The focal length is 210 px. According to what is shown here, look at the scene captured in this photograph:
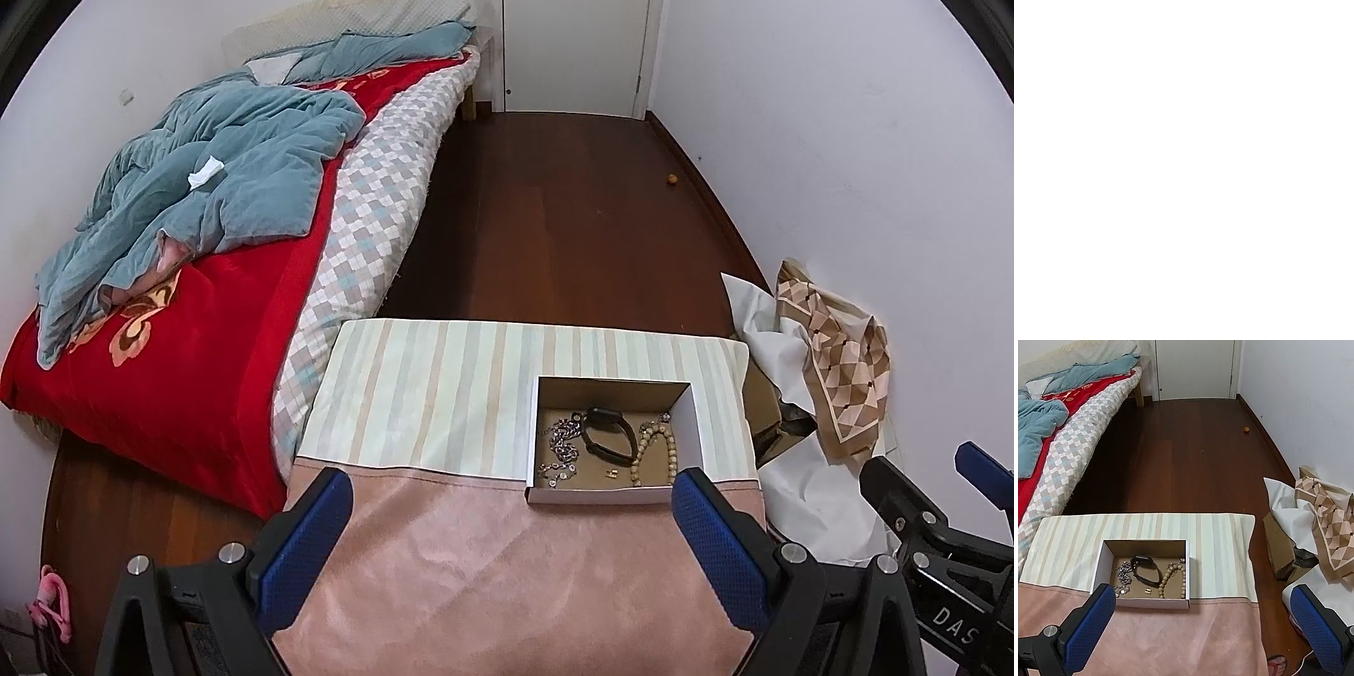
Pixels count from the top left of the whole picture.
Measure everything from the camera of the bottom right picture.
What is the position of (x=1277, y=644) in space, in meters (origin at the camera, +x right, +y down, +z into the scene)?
(0.362, 0.546, 0.656)

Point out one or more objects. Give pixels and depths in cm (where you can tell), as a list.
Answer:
- black wristband (1146, 568): 44.4 cm
- silver chain (1124, 577)
- patterned scarf (1334, 515): 65.3 cm
- shallow white cardboard box (1150, 603): 35.7 cm

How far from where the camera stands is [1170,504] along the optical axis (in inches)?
46.04

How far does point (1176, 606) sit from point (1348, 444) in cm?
85.5

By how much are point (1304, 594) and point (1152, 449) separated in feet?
5.096

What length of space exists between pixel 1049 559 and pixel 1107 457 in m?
1.171

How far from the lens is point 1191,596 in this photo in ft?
1.319

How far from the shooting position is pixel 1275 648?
0.647m

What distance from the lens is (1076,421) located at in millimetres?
888

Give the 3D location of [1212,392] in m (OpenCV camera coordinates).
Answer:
(0.273, -1.336, 2.151)

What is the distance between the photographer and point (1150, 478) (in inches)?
51.87

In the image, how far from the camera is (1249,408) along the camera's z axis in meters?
1.881

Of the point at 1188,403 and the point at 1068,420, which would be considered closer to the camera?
the point at 1068,420

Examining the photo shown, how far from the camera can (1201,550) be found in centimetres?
47.1

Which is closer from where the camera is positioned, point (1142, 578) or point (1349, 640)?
point (1349, 640)

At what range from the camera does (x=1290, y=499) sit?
878 mm

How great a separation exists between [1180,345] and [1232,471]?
153.1cm

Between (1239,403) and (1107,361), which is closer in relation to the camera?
(1107,361)
